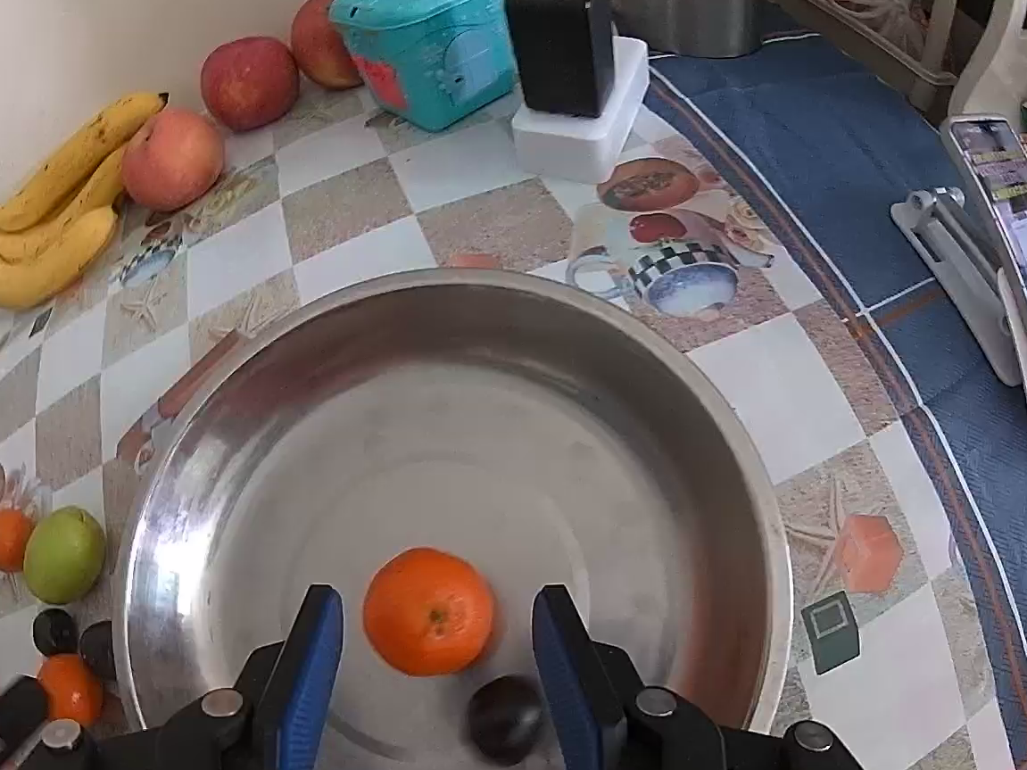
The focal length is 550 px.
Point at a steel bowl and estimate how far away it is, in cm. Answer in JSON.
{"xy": [487, 416], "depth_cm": 20.6}
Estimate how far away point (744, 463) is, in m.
0.14
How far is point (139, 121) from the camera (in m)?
0.30
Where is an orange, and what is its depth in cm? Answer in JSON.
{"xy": [427, 613], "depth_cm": 15.6}
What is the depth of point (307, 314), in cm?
20.5
